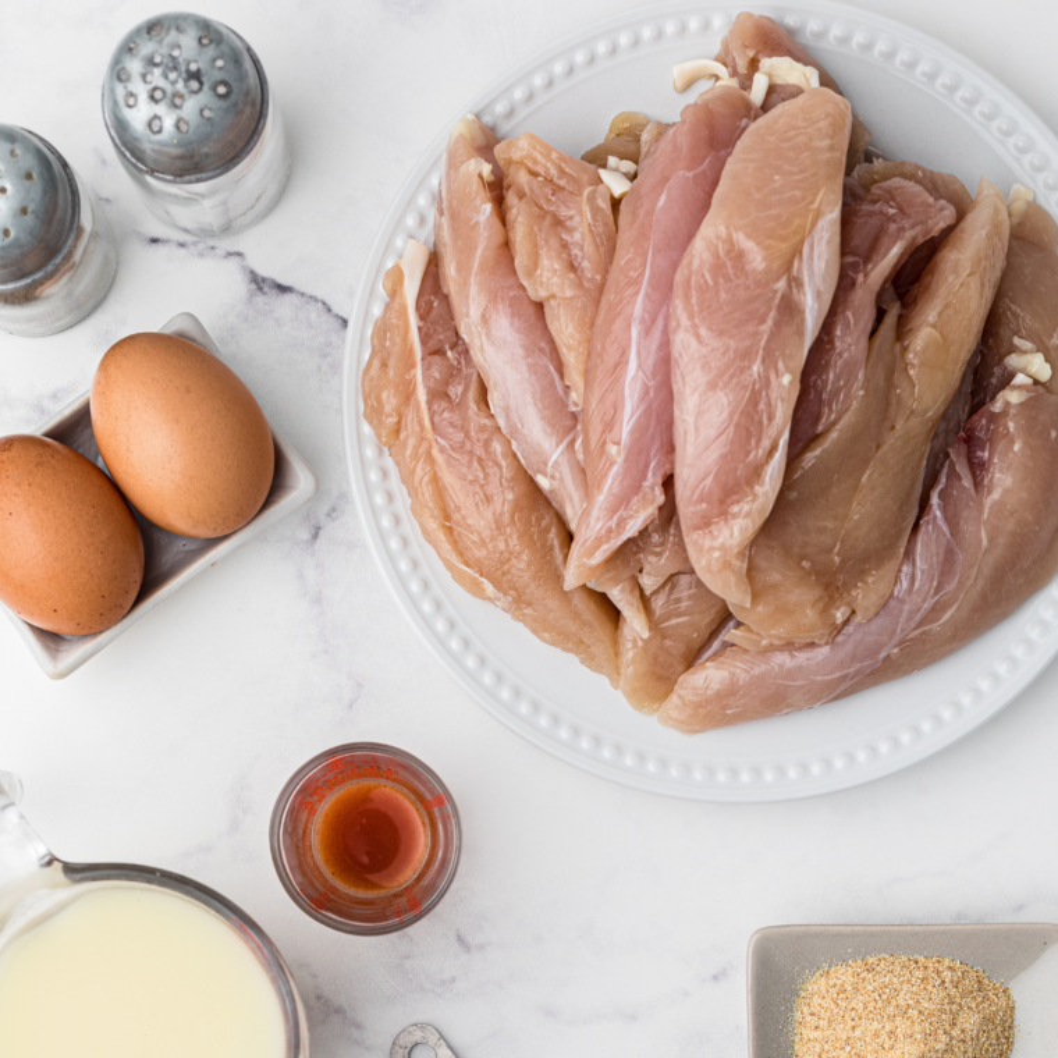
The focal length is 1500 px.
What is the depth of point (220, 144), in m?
0.402
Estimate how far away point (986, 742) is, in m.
0.442
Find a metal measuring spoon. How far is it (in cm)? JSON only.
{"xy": [419, 1037], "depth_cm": 43.7}
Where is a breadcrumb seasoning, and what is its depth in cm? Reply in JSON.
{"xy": [902, 1011], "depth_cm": 43.4}
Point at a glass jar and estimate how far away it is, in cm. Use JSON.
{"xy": [316, 812], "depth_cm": 43.4}
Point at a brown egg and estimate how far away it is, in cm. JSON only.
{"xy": [181, 435], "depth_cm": 39.5}
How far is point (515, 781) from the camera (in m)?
0.443
